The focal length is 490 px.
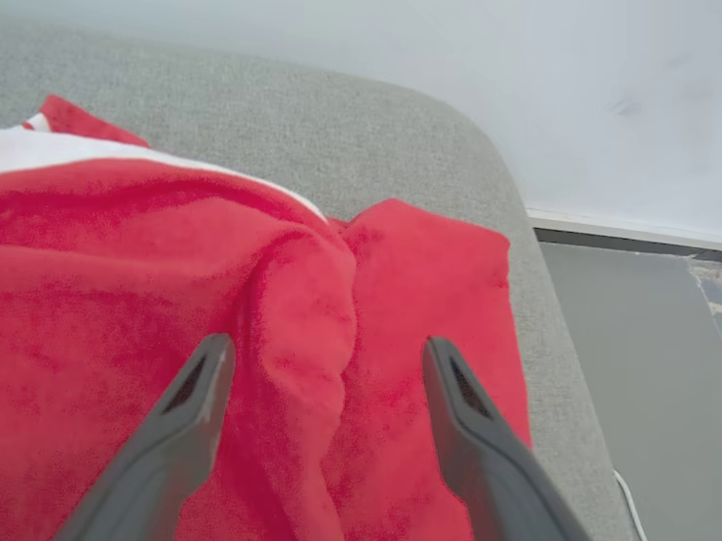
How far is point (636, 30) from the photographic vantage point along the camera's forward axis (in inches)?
17.60

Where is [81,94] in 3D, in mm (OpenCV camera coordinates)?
(-136, -85, 228)

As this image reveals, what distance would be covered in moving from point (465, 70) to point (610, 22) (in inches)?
5.03

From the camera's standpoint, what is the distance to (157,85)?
0.820 ft

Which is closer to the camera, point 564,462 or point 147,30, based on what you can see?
point 564,462

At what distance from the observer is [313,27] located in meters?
0.40

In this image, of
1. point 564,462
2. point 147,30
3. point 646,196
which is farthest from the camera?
point 646,196

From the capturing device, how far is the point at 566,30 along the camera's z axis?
43.5 centimetres

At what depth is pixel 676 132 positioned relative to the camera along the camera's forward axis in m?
0.60

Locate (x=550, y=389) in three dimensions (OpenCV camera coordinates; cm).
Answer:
(9.4, 5.9, 24.5)

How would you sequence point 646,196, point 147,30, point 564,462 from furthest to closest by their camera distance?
point 646,196, point 147,30, point 564,462

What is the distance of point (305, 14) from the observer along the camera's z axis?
38.3 cm

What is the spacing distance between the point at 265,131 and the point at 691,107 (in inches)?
20.64

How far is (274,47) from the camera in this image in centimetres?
40.7

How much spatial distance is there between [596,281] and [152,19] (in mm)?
812

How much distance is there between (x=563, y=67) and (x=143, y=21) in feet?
1.23

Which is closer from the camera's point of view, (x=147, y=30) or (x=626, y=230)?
(x=147, y=30)

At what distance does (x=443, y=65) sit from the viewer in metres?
0.45

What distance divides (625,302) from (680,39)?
1.745ft

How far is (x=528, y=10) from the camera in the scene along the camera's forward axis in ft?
1.34

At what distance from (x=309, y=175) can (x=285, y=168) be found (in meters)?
0.01

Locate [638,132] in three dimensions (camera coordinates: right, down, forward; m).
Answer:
(0.324, -0.162, 0.586)
